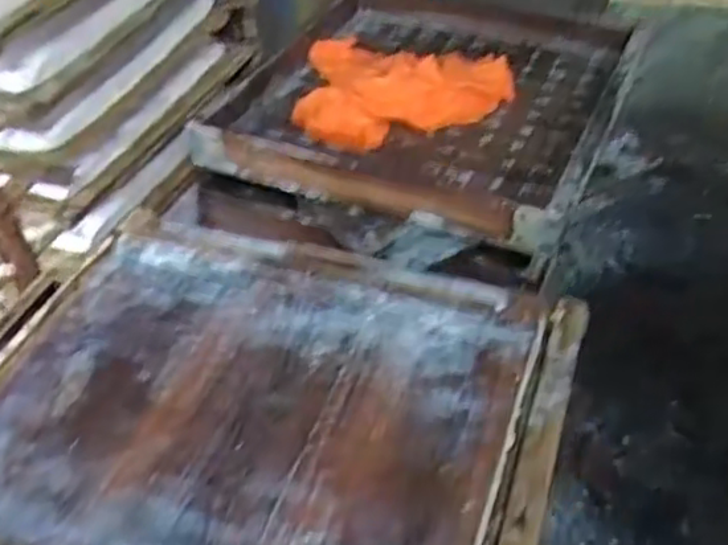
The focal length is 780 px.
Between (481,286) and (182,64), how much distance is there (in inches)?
32.90

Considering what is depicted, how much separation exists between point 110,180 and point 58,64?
20.1 cm

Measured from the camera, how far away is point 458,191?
1006mm

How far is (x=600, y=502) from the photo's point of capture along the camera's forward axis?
5.250ft

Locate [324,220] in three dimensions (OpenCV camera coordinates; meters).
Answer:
(-0.056, -0.075, 1.114)

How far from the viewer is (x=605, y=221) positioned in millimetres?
2223

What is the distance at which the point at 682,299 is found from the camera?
6.684ft

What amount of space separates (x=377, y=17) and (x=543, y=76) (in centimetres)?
36.2

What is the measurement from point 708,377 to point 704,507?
347 millimetres

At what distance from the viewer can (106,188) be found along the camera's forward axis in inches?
50.53

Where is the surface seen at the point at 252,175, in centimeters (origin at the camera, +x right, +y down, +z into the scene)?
(-16.2, -14.1, 112.9)

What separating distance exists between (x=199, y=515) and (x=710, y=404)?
1377 mm

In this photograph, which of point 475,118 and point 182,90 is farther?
point 182,90

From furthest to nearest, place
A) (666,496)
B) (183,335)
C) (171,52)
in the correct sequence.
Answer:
(666,496) > (171,52) > (183,335)

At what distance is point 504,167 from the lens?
112.5 cm

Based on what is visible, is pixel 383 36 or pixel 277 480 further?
pixel 383 36

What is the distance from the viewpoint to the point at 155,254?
910 mm

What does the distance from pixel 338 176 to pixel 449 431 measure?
1.508 feet

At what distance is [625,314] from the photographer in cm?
202.1

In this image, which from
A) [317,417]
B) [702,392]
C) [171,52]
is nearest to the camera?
[317,417]

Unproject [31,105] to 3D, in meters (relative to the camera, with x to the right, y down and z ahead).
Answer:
(-0.433, -0.218, 1.013)

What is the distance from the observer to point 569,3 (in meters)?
2.234

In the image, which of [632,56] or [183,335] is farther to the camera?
[632,56]
